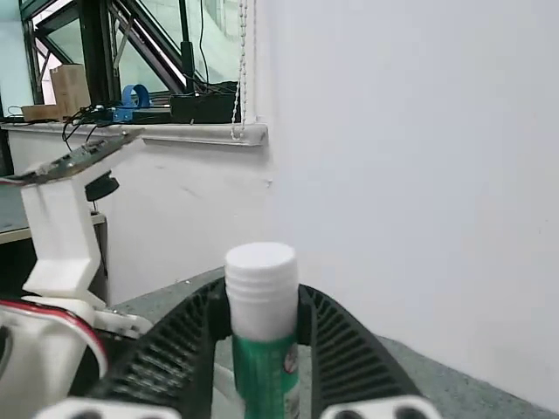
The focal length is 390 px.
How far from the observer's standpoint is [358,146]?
48.3 centimetres

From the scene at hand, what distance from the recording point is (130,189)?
3.139 ft

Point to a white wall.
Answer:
(419,175)

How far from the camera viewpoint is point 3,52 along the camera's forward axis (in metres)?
1.73

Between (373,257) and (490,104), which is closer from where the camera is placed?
(490,104)

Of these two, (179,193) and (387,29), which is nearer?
(387,29)

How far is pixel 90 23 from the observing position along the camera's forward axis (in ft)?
3.55

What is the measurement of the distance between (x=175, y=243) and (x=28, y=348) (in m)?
0.74

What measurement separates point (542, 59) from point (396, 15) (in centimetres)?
15.6

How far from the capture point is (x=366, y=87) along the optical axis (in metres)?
0.46

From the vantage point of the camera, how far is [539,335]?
378mm

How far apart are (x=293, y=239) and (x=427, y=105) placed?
0.910 ft

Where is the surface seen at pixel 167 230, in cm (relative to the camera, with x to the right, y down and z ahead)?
(-26.4, 4.4, 86.6)

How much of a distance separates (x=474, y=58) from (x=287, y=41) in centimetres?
25.2

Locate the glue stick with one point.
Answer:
(260, 289)

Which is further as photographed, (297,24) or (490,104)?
(297,24)

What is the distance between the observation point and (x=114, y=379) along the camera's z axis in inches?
3.16

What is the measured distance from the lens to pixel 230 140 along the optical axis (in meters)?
0.63

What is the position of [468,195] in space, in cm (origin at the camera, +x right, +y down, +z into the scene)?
(18.3, -1.4, 39.9)
